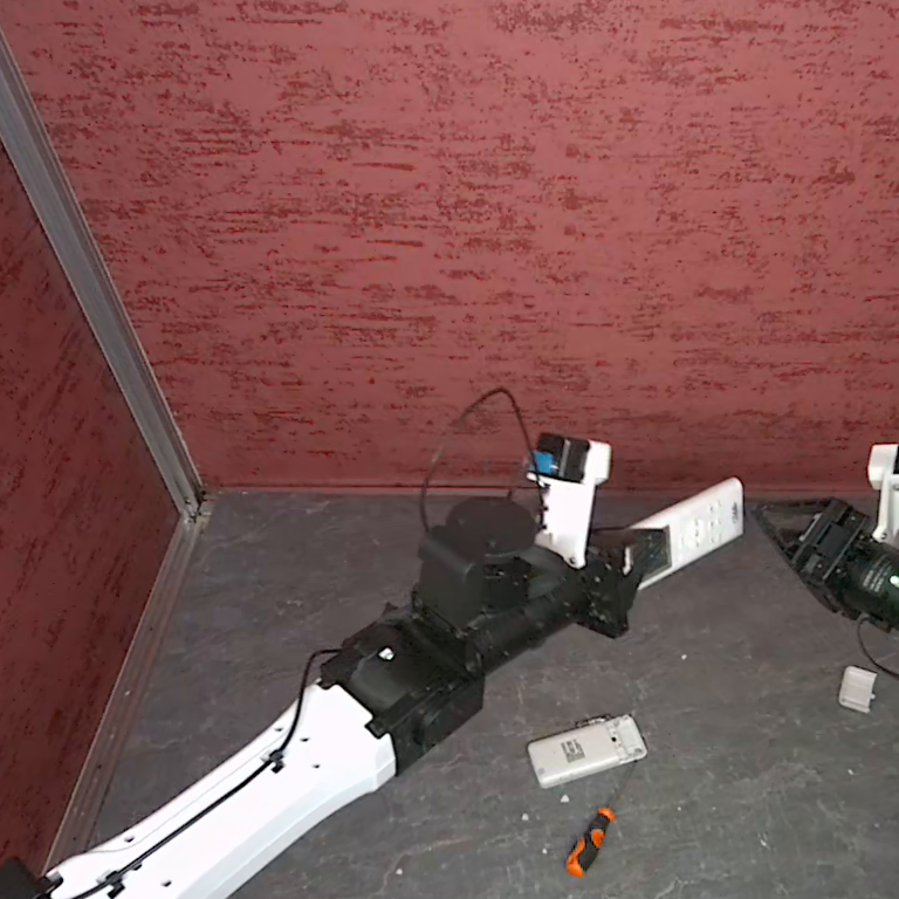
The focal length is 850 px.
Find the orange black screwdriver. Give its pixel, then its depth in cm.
(591, 841), 88.7 cm
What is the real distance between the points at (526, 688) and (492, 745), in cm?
8.5
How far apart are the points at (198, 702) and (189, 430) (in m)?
0.409
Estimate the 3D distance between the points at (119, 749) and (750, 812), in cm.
73.1
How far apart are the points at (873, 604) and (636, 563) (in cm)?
18.7
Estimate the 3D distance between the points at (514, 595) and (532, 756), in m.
0.464
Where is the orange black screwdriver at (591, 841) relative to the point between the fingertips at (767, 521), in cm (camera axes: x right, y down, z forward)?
-15.1, 32.6, 13.1
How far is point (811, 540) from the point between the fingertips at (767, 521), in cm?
9.0
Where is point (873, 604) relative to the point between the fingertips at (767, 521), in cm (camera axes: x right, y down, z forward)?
5.9, 7.1, -9.6
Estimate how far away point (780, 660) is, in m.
1.061
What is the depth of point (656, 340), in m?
1.064
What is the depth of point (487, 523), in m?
0.528
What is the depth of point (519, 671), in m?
1.046
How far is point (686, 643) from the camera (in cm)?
107.7
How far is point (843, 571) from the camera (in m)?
0.672
